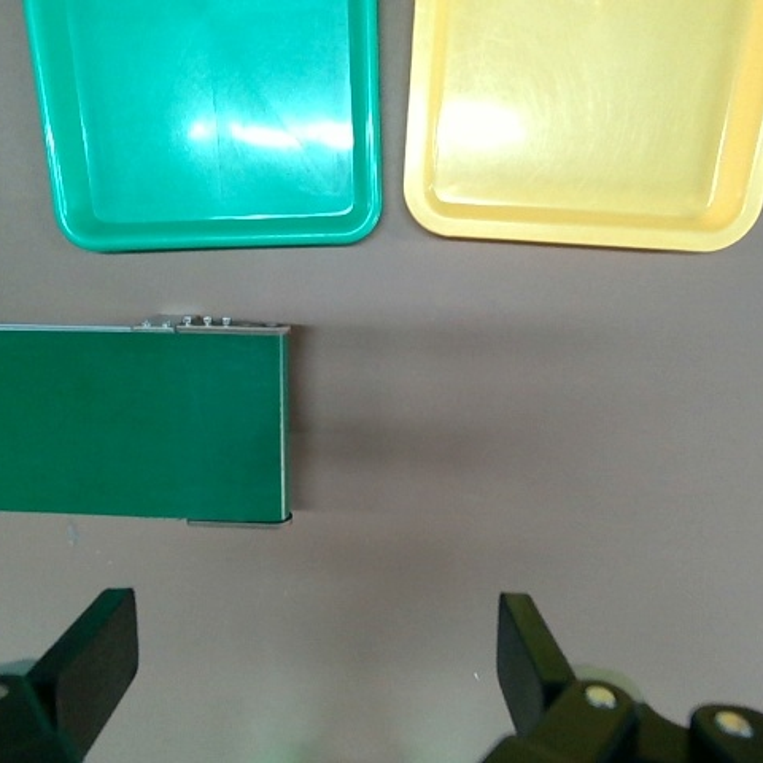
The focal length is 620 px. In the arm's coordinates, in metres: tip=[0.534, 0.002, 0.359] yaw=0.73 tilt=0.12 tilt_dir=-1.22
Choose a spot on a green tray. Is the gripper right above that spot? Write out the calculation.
Green tray: at (209, 126)
Where the gripper would land: (365, 356)
Offset right in the picture ≈ -0.118 m
Offset up in the picture ≈ 0.183 m
Picture right, in the arm's axes = (cos(yaw), sin(yaw)) = (cos(0.73), sin(0.73)) = (0.745, 0.667)
Picture up, in the arm's axes = (-sin(yaw), cos(yaw)) = (-0.667, 0.745)
Move = offset right * picture right + offset up * picture up = -0.118 * (0.745, 0.667) + 0.183 * (-0.667, 0.745) = (-0.210, 0.058) m
Target = tip + move = (0.534, 0.002) + (-0.210, 0.058) = (0.324, 0.060) m
Length of the move = sqrt((-0.210)^2 + 0.058^2) = 0.218 m
Lined up (within 0.02 m)? 0.218 >= 0.02, so no
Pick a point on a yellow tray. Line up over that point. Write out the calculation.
Yellow tray: at (598, 123)
Where the gripper would land: (365, 356)
Offset right in the picture ≈ 0.179 m
Offset up in the picture ≈ 0.179 m
Picture right, in the arm's axes = (cos(yaw), sin(yaw)) = (cos(0.73), sin(0.73)) = (0.745, 0.667)
Picture up, in the arm's axes = (-sin(yaw), cos(yaw)) = (-0.667, 0.745)
Move = offset right * picture right + offset up * picture up = 0.179 * (0.745, 0.667) + 0.179 * (-0.667, 0.745) = (0.014, 0.253) m
Target = tip + move = (0.534, 0.002) + (0.014, 0.253) = (0.548, 0.255) m
Length of the move = sqrt(0.014^2 + 0.253^2) = 0.253 m
Already lined up (within 0.02 m)? 0.253 >= 0.02, so no
